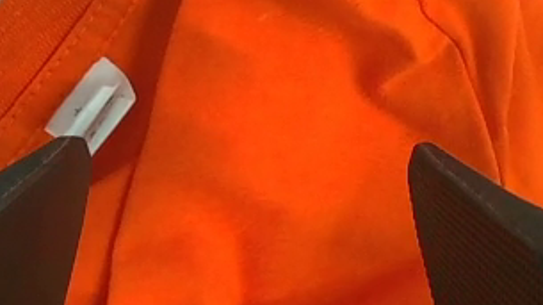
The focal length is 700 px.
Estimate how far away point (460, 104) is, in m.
0.211
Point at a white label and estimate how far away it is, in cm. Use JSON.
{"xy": [89, 107], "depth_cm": 17.4}
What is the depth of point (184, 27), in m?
0.175
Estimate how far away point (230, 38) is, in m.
0.181
